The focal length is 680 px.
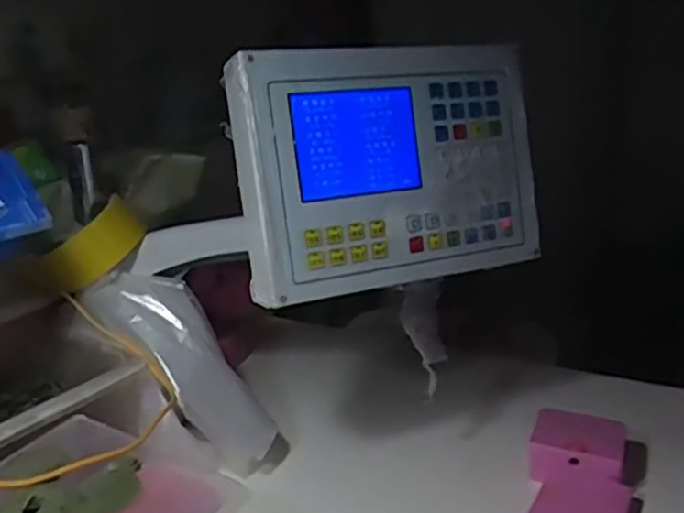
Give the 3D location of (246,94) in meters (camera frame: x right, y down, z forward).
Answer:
(-0.069, -0.116, 0.489)

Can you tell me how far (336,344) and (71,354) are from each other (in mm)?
354

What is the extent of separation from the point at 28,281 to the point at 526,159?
46.5cm

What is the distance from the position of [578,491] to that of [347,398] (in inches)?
9.50

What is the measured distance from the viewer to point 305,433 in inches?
26.84

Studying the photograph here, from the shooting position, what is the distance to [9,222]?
0.502 metres

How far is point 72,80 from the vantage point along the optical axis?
1057 mm

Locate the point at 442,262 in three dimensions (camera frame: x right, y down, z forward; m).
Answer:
(0.083, 0.005, 0.561)

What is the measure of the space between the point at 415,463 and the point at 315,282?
0.799ft

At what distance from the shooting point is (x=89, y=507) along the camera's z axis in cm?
41.9

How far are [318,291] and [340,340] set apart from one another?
0.427m

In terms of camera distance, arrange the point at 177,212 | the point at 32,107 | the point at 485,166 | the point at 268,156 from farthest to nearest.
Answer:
the point at 32,107
the point at 177,212
the point at 485,166
the point at 268,156

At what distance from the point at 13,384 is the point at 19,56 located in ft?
2.108

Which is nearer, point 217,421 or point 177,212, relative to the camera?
point 217,421

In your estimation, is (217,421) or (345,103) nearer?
(345,103)

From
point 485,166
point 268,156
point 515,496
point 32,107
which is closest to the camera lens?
point 268,156

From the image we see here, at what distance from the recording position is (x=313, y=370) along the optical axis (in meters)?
0.837

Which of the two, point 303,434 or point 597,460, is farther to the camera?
point 303,434

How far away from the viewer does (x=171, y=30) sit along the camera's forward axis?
1169 millimetres

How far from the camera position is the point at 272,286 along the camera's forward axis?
1.648 ft

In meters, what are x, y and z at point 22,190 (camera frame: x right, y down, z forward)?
(-0.246, -0.051, 0.523)

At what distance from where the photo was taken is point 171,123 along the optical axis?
1261 mm

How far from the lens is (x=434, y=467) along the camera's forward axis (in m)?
0.649
